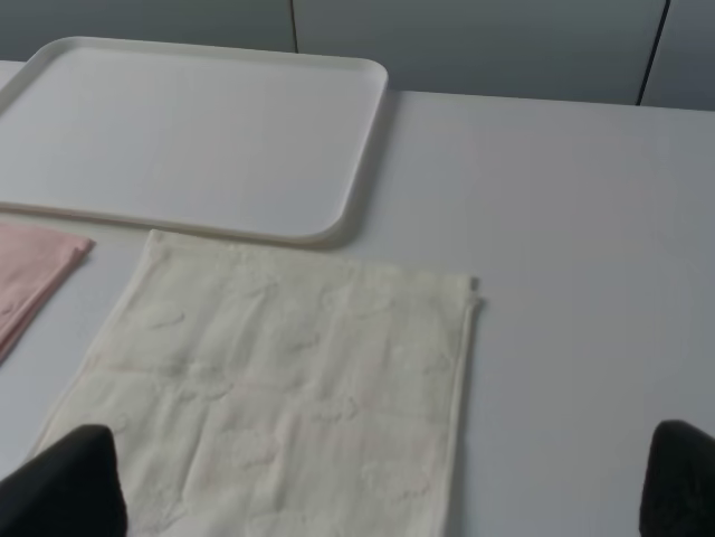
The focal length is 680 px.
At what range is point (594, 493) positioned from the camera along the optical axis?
399 millimetres

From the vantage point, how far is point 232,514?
392mm

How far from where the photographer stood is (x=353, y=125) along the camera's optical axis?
64.7 centimetres

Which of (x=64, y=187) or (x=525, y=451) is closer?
(x=525, y=451)

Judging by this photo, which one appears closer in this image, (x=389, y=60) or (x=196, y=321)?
(x=196, y=321)

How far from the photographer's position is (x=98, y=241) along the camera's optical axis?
0.552 meters

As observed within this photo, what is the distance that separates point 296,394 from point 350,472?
65mm

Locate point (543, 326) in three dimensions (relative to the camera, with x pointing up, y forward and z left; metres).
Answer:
(-0.039, 0.479, -0.129)

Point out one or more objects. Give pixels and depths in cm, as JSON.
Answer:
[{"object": "cream-white terry-cloth towel", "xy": [292, 380], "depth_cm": 45.2}, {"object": "pink terry-cloth towel", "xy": [28, 274], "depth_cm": 52.6}, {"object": "tray", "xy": [189, 135], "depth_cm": 64.3}]

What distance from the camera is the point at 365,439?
1.387 ft

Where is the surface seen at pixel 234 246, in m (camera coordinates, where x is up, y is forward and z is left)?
(0.019, 0.543, 0.101)

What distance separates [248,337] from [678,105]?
554mm

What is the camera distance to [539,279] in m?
0.509

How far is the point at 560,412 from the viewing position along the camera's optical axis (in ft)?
1.423

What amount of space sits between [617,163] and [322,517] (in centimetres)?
39.5

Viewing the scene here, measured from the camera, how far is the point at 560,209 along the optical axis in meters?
0.559

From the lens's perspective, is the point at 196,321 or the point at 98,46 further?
the point at 98,46

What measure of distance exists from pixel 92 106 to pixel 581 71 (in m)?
0.511
